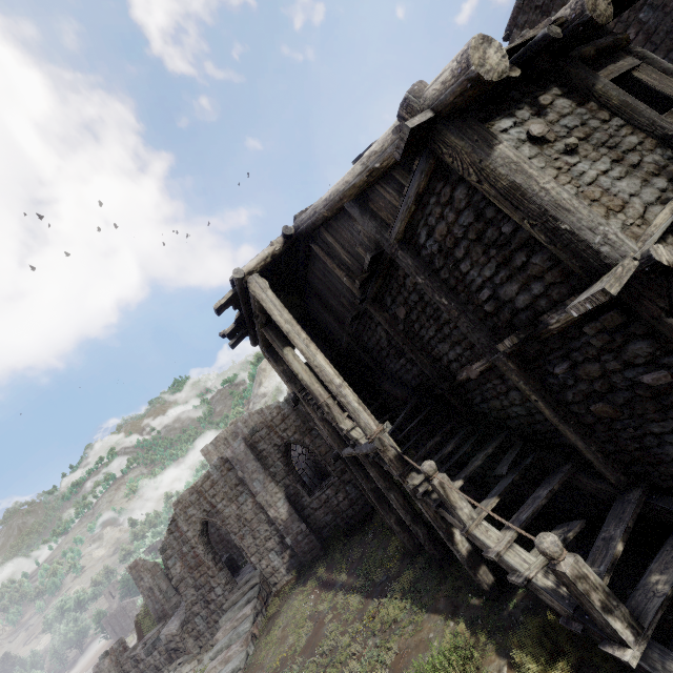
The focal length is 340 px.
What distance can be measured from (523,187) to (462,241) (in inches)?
53.5

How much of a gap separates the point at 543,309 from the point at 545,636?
16.6ft

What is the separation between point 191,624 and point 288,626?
836 centimetres

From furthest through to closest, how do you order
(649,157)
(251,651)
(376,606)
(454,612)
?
(251,651) → (376,606) → (454,612) → (649,157)

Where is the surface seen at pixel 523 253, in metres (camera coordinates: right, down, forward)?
(2.53, -1.12, 4.56)

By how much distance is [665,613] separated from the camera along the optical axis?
14.4 feet

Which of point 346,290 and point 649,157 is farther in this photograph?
point 346,290

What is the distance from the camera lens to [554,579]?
4719 millimetres

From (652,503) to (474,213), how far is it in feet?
16.3

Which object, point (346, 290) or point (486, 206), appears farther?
point (346, 290)

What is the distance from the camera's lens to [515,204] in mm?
4059

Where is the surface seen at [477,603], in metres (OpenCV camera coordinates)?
(2.95, 5.56, 7.02)

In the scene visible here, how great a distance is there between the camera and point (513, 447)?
269 inches

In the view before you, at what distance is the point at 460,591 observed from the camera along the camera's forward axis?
7746 mm

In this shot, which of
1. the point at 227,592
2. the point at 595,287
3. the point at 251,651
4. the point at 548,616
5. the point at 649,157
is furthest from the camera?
the point at 227,592

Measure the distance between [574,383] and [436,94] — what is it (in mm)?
4425

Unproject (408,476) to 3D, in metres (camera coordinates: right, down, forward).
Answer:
(1.57, 3.06, 7.34)

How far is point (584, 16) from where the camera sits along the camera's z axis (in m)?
4.57

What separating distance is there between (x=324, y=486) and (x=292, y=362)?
34.6 ft

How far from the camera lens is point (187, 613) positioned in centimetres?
1881

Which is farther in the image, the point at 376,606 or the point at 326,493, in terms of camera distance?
the point at 326,493

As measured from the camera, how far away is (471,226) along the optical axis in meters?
4.97

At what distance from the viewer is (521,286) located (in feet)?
15.9
